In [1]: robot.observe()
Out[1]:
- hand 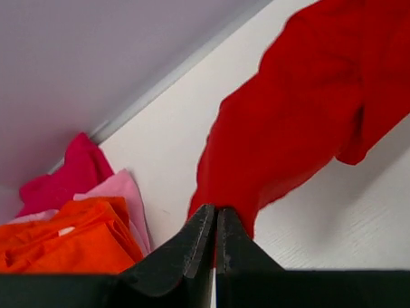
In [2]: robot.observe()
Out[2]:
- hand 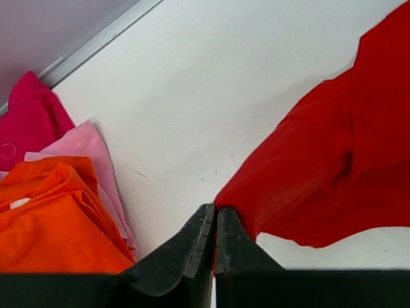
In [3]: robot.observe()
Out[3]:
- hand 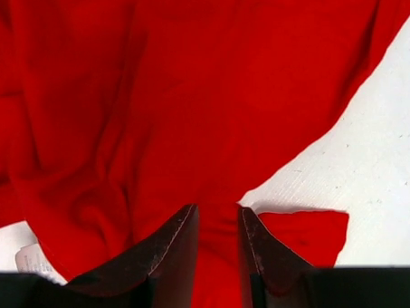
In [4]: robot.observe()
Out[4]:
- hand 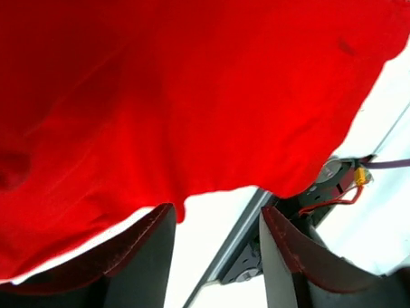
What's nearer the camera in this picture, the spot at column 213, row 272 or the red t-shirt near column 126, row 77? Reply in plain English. the red t-shirt near column 126, row 77
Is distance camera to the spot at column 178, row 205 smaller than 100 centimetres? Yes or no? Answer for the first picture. Yes
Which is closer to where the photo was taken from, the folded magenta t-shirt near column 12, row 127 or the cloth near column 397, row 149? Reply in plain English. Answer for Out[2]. The nearer one is the cloth.
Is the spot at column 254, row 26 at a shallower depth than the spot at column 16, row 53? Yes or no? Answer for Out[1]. No
